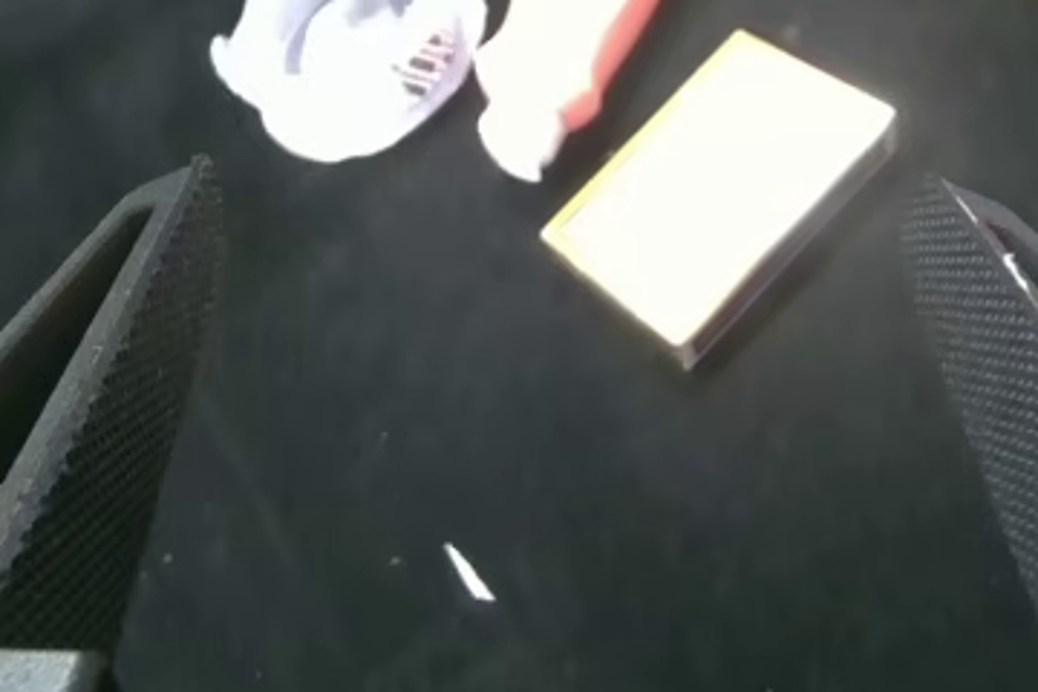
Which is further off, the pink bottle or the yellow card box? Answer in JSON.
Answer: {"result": "pink bottle"}
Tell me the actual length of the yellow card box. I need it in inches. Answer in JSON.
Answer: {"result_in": 3.8}
